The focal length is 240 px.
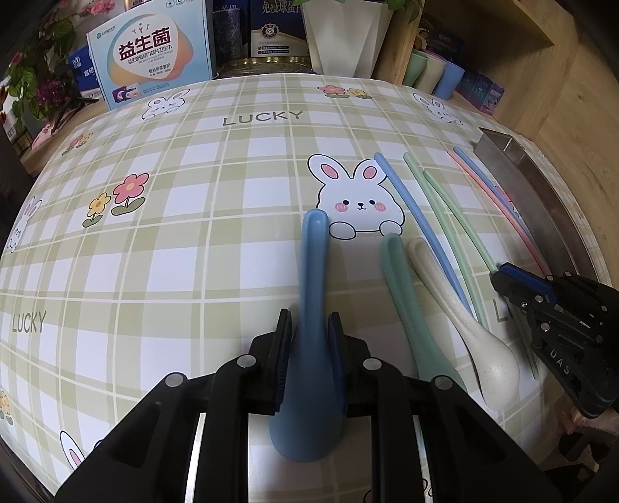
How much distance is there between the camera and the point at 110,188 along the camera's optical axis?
172 millimetres

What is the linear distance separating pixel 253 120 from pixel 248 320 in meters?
0.22

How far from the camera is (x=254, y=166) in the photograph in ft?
0.62

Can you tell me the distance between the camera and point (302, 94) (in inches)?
10.80

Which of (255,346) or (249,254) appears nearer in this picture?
(255,346)

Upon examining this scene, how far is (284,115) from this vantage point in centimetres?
23.9

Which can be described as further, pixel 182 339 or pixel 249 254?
pixel 249 254

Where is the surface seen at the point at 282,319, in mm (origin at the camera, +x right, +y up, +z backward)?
(-12, -30, -113)

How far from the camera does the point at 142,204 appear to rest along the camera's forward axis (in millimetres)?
164

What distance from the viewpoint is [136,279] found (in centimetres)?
13.2

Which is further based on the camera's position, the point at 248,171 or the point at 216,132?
the point at 216,132

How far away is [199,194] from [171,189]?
0.100 feet

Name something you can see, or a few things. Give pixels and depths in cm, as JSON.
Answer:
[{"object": "blue spoon", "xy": [314, 309], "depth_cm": 12.8}, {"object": "checked tablecloth", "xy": [186, 248], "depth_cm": 14.8}]

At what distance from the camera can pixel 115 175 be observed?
181 millimetres

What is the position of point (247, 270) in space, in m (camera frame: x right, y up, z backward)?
(-0.037, -0.008, -0.144)

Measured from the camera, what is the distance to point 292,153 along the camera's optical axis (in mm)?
202

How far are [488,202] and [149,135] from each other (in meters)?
0.40

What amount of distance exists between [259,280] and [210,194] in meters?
0.08
